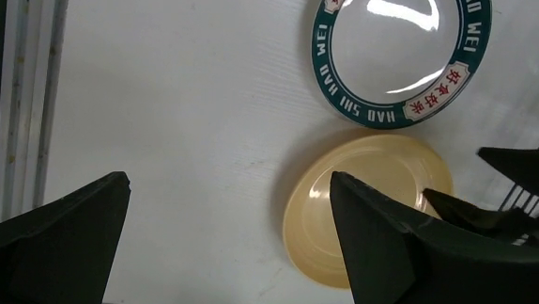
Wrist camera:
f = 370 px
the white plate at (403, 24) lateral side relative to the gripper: Right.
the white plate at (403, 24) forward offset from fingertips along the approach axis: 22.1 centimetres.
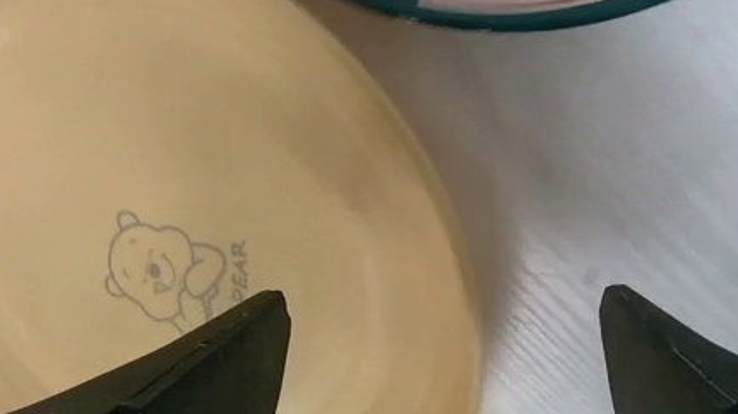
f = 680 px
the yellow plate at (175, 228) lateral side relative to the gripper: Left.
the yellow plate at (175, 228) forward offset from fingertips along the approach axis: 3.8 centimetres.
